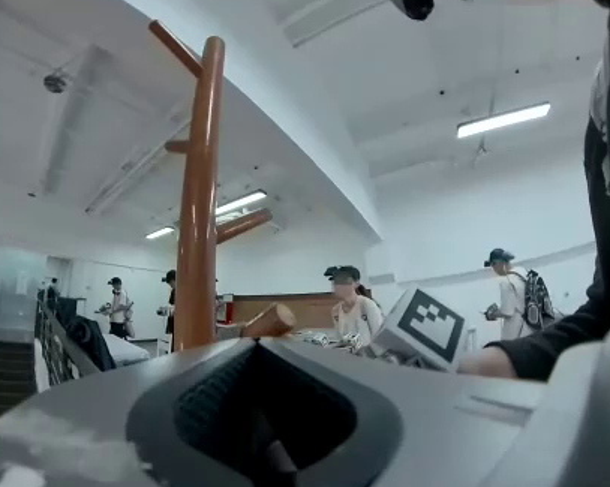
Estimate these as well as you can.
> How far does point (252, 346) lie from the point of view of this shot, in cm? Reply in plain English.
The estimated depth of point (252, 346) from the camera is 10.2 cm.
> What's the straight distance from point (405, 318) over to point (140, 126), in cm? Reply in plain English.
The Euclidean distance from point (405, 318) to point (140, 126) measures 269.3 cm.
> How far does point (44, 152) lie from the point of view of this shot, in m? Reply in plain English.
The depth of point (44, 152) is 1.456 m.
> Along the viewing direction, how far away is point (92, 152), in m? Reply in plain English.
Point (92, 152) has a depth from the camera of 1.813 m.
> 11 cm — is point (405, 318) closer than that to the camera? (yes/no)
no
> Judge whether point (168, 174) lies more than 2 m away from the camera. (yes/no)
yes
